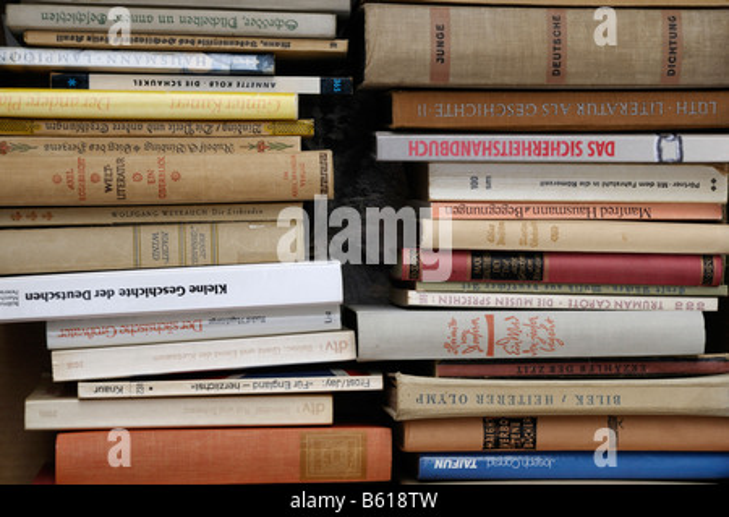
(1) What's the range from the camera to the thick book at (522, 334)?
Solution: 29.0 inches.
(2) Distance from camera to the spot at (490, 347): does it exceed 60 inches? Return a boolean.
Solution: False
(3) Give the depth of the orange book spine at (224, 456) relative to the camera.
Solution: 28.5 inches.
(4) How far from the orange book spine at (224, 456) is the thick book at (522, 334)?
Solution: 7.4 inches.
